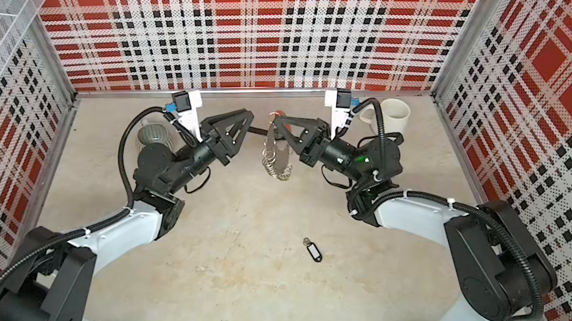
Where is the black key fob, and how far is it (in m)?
(311, 247), 0.908 m
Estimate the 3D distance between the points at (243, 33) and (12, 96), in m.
0.64
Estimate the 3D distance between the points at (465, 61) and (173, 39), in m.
0.86
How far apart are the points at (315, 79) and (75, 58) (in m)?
0.76
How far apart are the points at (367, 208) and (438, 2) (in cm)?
66.9
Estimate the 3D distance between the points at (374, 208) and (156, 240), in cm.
37.1
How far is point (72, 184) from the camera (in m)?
1.04
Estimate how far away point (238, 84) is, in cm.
129.6
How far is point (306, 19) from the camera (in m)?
1.11
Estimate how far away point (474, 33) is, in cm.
107.0
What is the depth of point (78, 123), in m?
1.20
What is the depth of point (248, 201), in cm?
99.4
